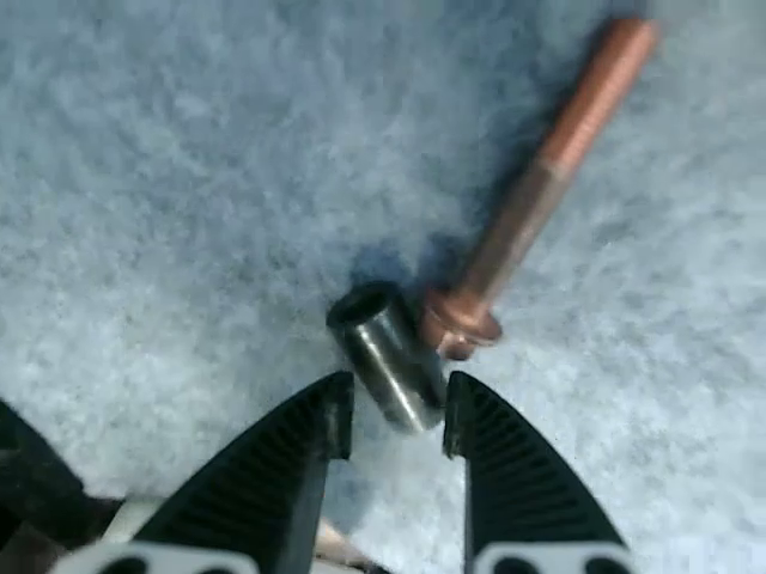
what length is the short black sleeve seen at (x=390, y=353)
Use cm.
It comes to about 3.8 cm.
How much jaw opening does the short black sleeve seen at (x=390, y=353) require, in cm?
1.7 cm wide.
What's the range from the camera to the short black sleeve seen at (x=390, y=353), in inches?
It's 4.6 in away.
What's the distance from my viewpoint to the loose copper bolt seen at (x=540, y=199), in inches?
Looks like 4.4 in.
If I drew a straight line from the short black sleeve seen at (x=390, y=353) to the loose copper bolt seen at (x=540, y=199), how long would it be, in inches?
About 1.8 in apart.
